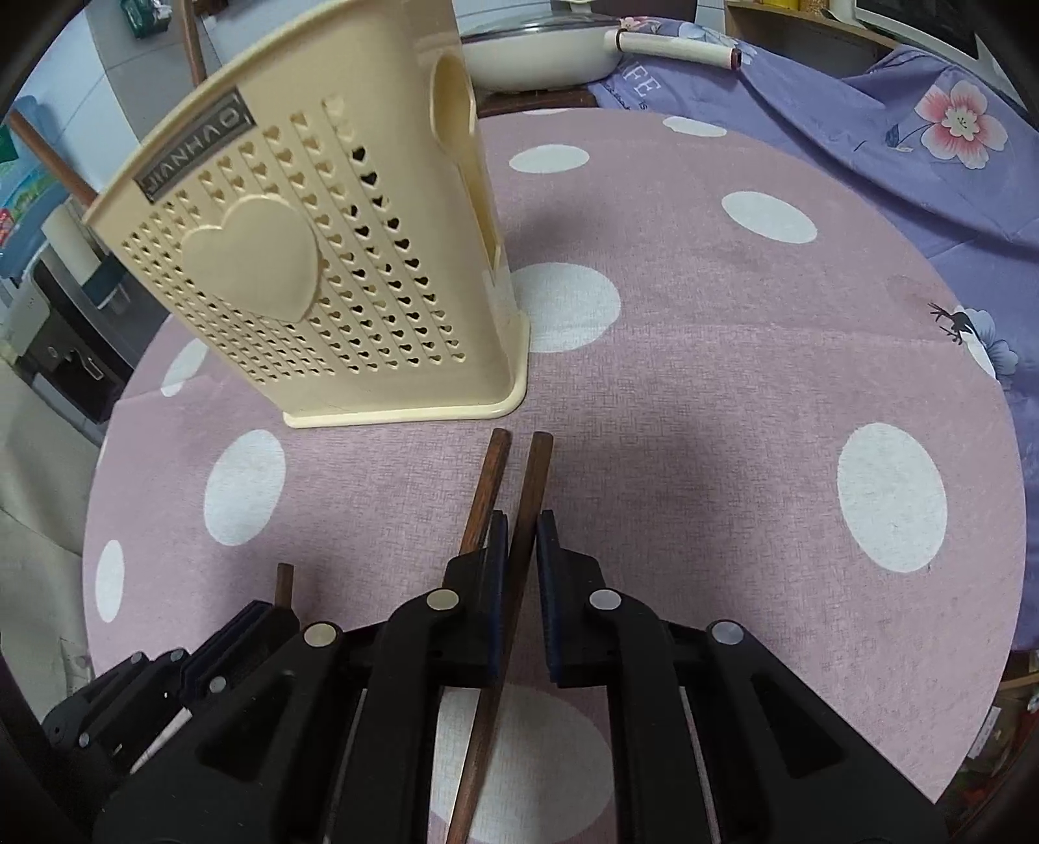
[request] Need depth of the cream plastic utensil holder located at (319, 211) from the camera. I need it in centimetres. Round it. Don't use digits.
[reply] Eight centimetres
